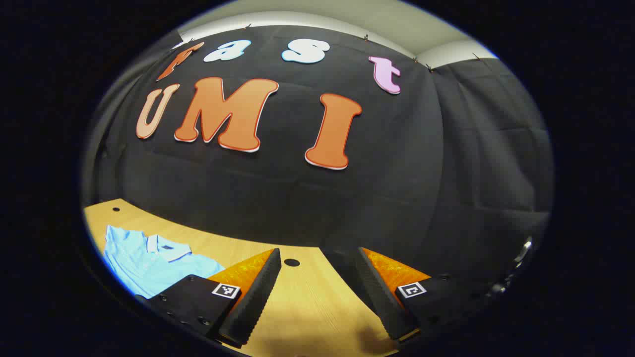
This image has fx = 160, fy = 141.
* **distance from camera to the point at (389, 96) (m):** 0.570
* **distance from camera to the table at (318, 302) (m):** 0.299
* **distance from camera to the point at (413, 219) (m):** 0.623
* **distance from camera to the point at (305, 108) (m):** 0.510
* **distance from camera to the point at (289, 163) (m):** 0.527
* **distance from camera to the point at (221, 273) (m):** 0.081
